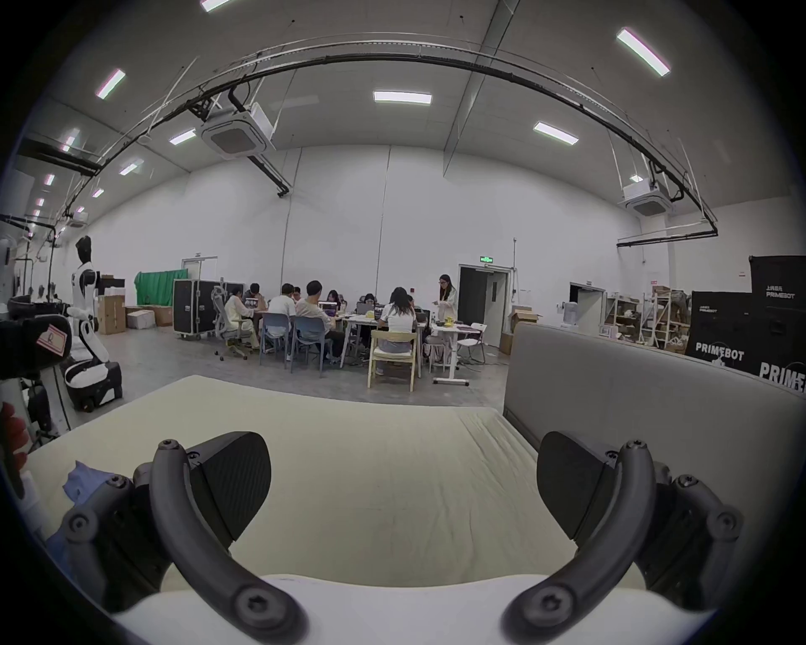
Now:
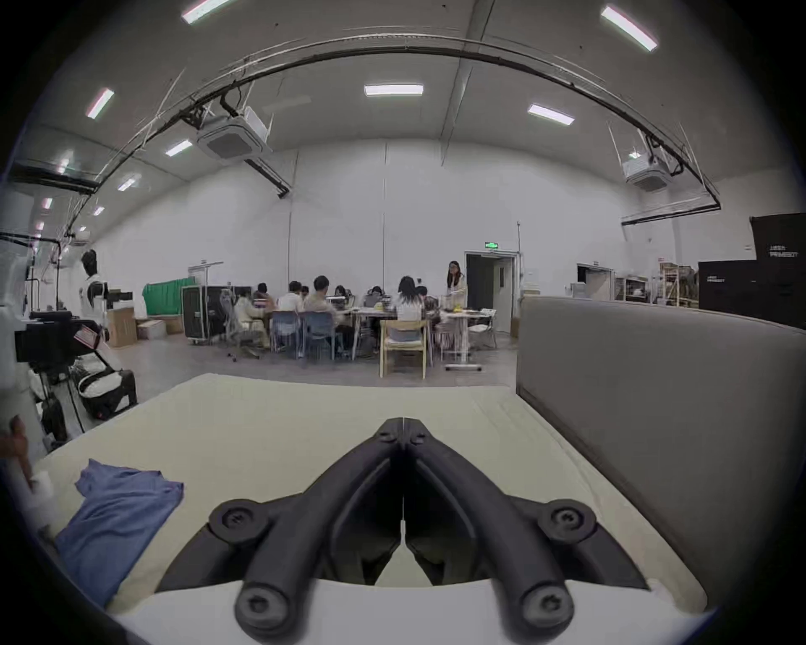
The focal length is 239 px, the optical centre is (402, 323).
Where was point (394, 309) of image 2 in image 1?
[385, 320]
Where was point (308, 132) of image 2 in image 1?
[313, 133]
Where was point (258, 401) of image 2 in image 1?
[245, 411]
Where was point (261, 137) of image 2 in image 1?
[265, 134]
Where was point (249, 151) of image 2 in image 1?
[253, 147]
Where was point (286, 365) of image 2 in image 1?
[273, 367]
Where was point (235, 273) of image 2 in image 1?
[228, 268]
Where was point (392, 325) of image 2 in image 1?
[382, 336]
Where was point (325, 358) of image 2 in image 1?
[313, 363]
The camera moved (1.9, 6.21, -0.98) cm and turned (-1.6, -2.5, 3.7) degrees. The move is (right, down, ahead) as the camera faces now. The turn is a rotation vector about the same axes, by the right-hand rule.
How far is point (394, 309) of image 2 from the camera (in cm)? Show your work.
Match in image 1: (385, 320)
Lens distortion: small
Without the rotation = (385, 320) rotated by (1.6, 2.5, -3.7) degrees = (395, 314)
Parallax in y = 314 - 309 = 5 px, too small to triangulate
Depth ≈ 294.3 cm
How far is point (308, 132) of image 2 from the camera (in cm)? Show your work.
Match in image 1: (313, 133)
Lens distortion: too large to triangulate
Depth ≈ 477.5 cm
